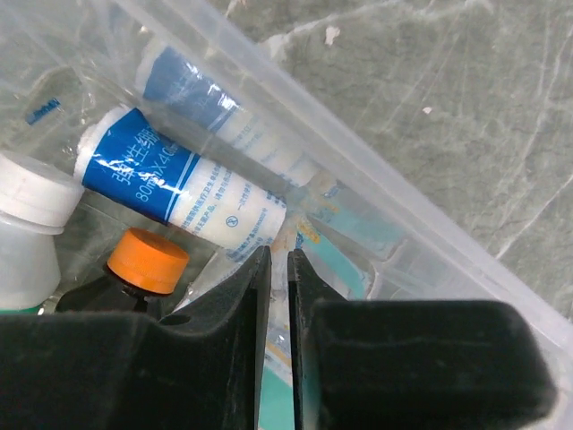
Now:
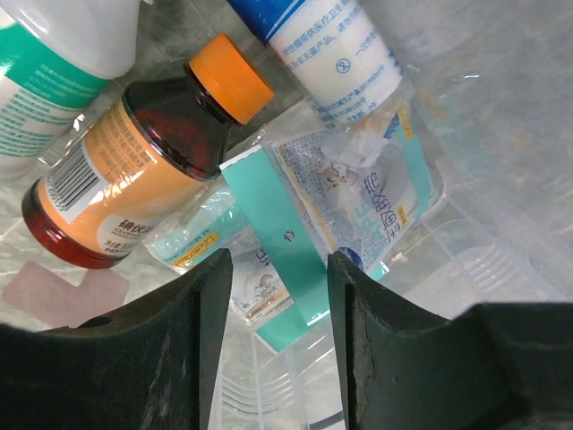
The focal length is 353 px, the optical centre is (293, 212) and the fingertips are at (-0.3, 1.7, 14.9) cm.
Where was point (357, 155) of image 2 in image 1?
[277, 274]
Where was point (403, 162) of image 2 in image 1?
[321, 261]
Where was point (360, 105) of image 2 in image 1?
[259, 243]
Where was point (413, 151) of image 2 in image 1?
[325, 250]
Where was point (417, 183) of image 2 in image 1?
[341, 273]
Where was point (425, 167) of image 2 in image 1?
[345, 258]
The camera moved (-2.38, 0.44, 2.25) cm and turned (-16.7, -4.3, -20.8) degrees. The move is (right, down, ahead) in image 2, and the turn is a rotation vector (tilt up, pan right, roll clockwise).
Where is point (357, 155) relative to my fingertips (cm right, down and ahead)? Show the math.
In image 1: (277, 274)
Lens distortion: small
Corrected for the turn = (277, 274) rotated by (16.7, 4.3, 20.8) degrees = (301, 168)
Parallax in x = 301 - 357 = -56 px
Pixels from centre = 301 - 293 = 8 px
Depth = (focal length * move right - pixels from centre * move ahead) / parallax = (353 * (-2.38) - 8 * 2.25) / (-56) = (-840.14 - 18) / (-56) = -858.14 / (-56) = 15.3 cm
Right of the camera = (x - centre x) * depth / focal length = (357 - 293) * 15.3 / 353 = 2.8 cm
Down from the camera = (y - centre y) * depth / focal length = (155 - 212) * 15.3 / 353 = -2.5 cm
From the fingertips = (right, down, depth) - fingertips = (2.8, -2.5, 15.3) - (-0.3, 1.7, 14.9) = (3.1, -4.2, 0.4) cm
Between the fingers? no
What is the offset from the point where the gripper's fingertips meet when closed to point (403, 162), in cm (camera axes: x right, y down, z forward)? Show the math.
In image 1: (321, 261)
Lens distortion: small
Corrected for the turn = (321, 261) rotated by (16.7, 4.3, 20.8) degrees = (347, 171)
Parallax in x = 347 - 403 = -56 px
Pixels from centre = 347 - 293 = 54 px
Depth = (focal length * move right - pixels from centre * move ahead) / parallax = (353 * (-2.38) - 54 * 2.25) / (-56) = (-840.14 - 121.5) / (-56) = -961.64 / (-56) = 17.2 cm
Right of the camera = (x - centre x) * depth / focal length = (403 - 293) * 17.2 / 353 = 5.4 cm
Down from the camera = (y - centre y) * depth / focal length = (162 - 212) * 17.2 / 353 = -2.4 cm
From the fingertips = (right, down, depth) - fingertips = (5.4, -2.4, 17.2) - (-0.3, 1.7, 14.9) = (5.7, -4.1, 2.3) cm
Between the fingers? no
